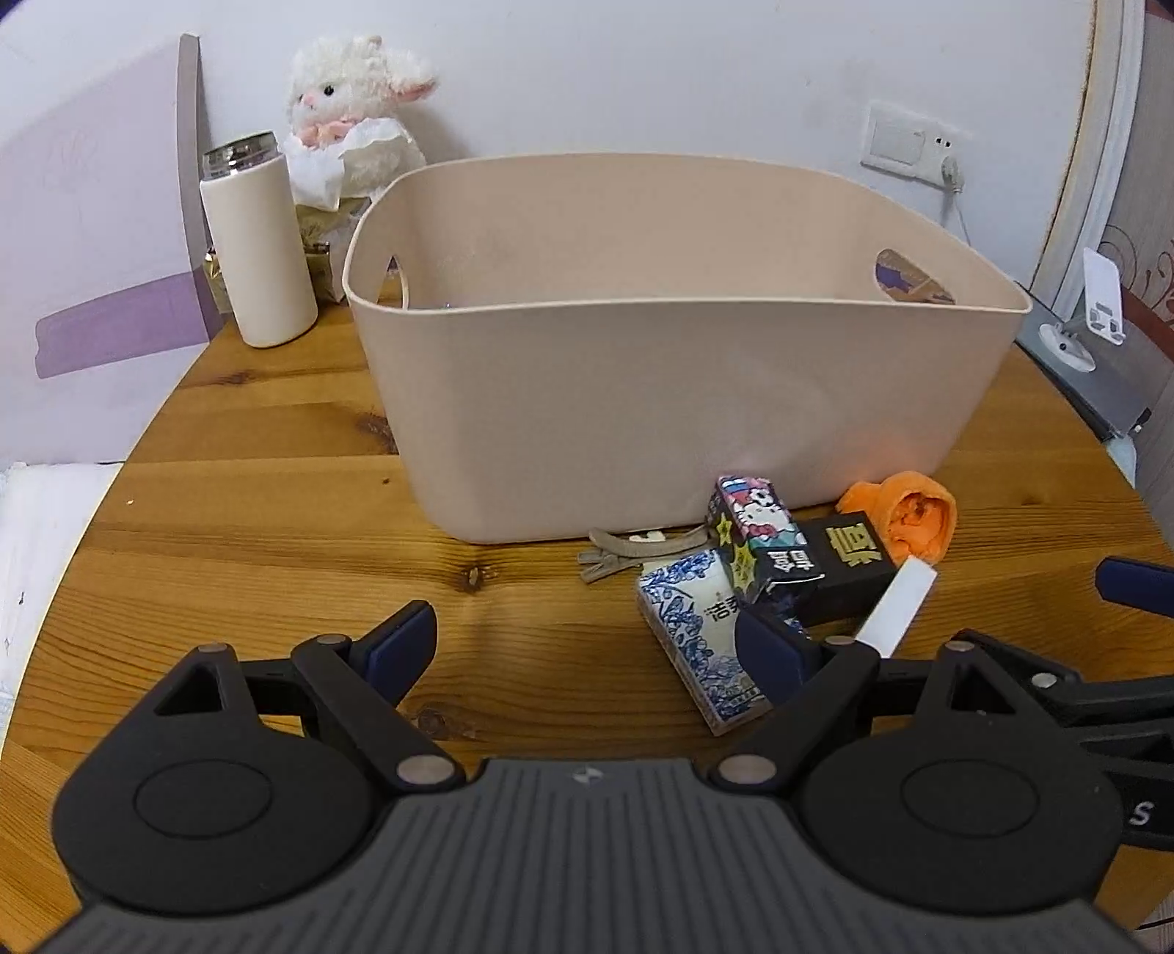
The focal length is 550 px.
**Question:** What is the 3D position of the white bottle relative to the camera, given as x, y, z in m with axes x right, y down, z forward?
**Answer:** -0.220, -0.185, 0.267

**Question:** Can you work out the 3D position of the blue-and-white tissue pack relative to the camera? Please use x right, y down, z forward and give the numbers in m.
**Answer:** 0.036, 0.042, 0.192

